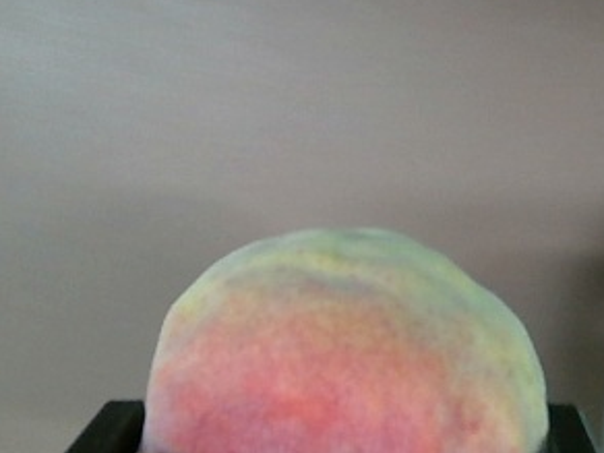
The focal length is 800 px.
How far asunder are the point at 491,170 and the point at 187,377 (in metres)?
0.161

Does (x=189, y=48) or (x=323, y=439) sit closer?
(x=323, y=439)

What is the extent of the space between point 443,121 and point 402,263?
0.139m

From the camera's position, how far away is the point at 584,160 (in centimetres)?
25.8

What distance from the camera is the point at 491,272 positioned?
10.53 inches

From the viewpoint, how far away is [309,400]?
0.400ft

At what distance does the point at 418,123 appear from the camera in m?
0.266

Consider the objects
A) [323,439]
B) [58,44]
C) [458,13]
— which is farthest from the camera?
[58,44]

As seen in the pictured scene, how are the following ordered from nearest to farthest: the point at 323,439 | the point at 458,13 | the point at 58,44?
1. the point at 323,439
2. the point at 458,13
3. the point at 58,44

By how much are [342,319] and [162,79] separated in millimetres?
175

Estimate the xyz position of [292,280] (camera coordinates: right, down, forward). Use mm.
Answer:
(-1, 8, 133)

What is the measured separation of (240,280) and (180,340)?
0.013 m

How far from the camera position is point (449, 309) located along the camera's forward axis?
0.430ft

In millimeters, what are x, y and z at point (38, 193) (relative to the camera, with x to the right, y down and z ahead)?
(-91, -12, 292)

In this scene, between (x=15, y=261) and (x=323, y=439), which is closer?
(x=323, y=439)

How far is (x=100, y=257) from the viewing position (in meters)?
0.290

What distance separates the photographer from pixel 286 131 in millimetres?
274

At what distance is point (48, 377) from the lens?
11.73 inches

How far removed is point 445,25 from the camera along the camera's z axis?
10.30 inches

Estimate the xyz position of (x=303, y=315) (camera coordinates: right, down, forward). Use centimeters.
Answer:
(0.0, 1.4, 12.7)

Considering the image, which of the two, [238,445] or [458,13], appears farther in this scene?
[458,13]

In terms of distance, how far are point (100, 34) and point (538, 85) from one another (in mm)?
152
